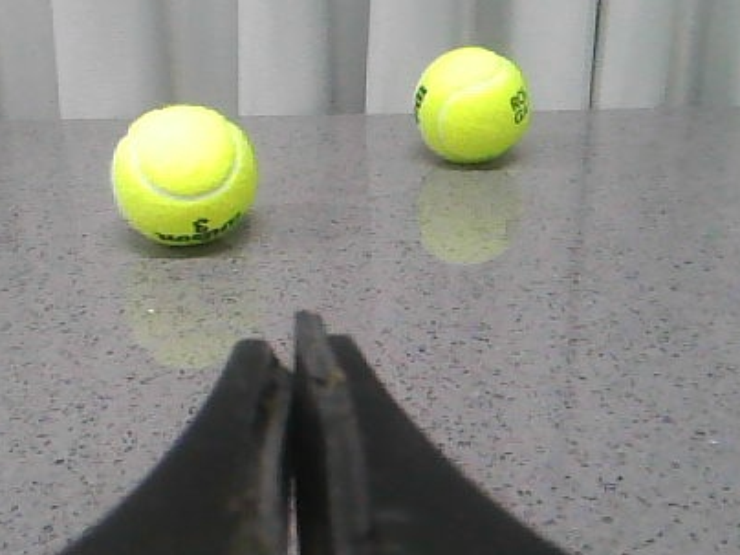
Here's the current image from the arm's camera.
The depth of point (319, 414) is 101 millimeters.
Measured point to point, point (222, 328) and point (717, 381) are 184 millimeters apart.
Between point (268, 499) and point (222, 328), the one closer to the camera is point (268, 499).
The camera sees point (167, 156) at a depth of 410 millimeters.
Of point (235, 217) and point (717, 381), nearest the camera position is point (717, 381).
